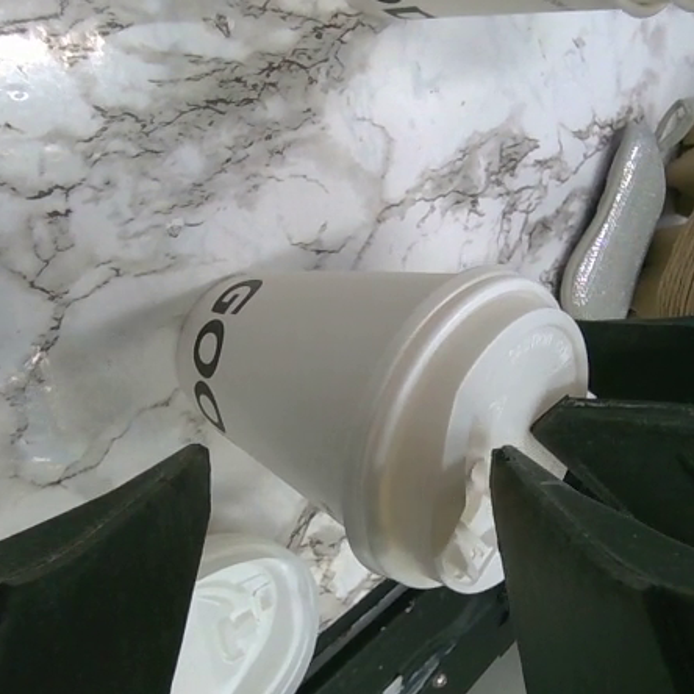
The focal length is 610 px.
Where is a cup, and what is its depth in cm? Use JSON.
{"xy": [374, 389], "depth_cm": 13.9}
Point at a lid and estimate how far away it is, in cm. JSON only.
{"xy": [252, 629], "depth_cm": 24.9}
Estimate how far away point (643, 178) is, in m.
0.422
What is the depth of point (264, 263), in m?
0.237
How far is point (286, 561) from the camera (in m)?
0.244
